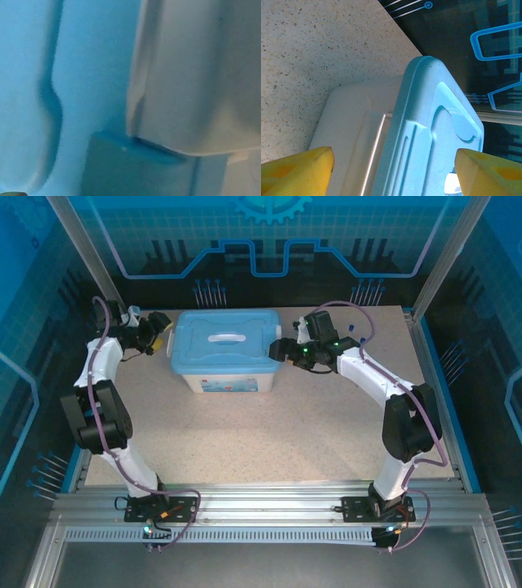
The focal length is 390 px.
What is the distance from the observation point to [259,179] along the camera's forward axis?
14.0cm

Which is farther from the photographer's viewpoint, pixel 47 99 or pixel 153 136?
pixel 47 99

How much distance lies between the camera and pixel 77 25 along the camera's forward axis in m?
0.104

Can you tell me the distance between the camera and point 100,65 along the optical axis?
0.096 m

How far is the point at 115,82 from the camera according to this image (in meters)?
0.092

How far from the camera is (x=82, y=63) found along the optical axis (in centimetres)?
10.2

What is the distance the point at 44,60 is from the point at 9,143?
3.2 centimetres

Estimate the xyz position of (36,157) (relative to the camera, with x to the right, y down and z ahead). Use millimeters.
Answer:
(-27, 17, 117)

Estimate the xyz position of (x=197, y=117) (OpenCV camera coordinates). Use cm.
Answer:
(1.4, 0.4, 7.7)

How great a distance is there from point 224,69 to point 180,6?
1.6 centimetres

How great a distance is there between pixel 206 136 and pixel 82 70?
1.56 inches

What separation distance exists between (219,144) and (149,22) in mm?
30

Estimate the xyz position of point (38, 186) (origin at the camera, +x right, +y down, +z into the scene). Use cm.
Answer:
(-2.6, 2.6, 11.7)

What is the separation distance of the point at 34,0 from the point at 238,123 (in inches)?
2.88

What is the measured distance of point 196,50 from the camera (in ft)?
0.250

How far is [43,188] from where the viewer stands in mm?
116

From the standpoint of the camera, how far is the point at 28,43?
0.121 m

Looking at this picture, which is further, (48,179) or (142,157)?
(48,179)

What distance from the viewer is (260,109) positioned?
90 millimetres

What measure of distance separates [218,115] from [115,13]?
0.036 m
